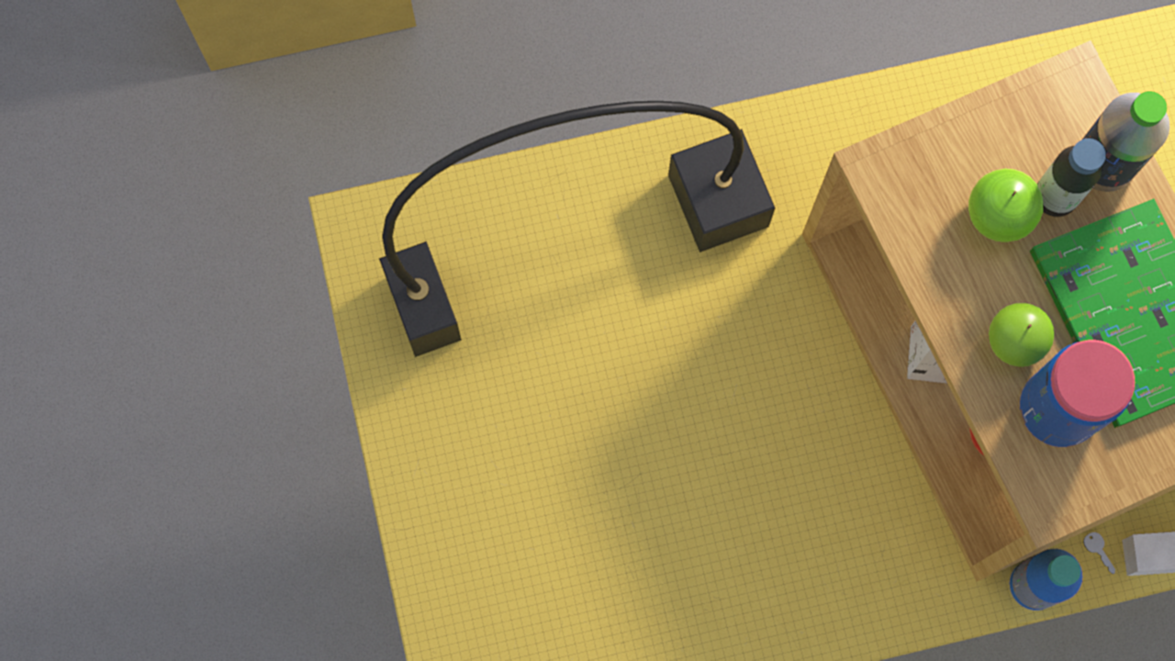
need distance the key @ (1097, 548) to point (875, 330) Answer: Roughly 0.33 m.
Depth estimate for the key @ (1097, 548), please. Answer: Roughly 2.06 m.
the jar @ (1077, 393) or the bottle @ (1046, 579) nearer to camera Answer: The jar.
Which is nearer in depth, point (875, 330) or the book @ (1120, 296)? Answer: The book @ (1120, 296).
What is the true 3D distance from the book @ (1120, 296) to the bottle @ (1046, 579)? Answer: Roughly 0.31 m.
